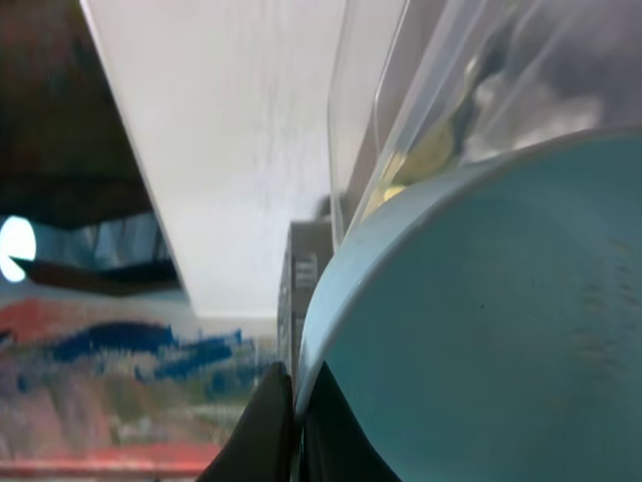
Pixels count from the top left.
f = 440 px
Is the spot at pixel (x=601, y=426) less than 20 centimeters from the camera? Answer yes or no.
Yes
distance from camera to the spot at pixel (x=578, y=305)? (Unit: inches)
5.5 inches
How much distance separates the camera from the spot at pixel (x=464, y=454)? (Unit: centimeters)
15.0 centimeters
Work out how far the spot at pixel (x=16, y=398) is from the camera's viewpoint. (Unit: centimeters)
115.8 centimeters
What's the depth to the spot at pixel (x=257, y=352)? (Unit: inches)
51.8 inches
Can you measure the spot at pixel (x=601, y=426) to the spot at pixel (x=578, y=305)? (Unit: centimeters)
4.3 centimeters
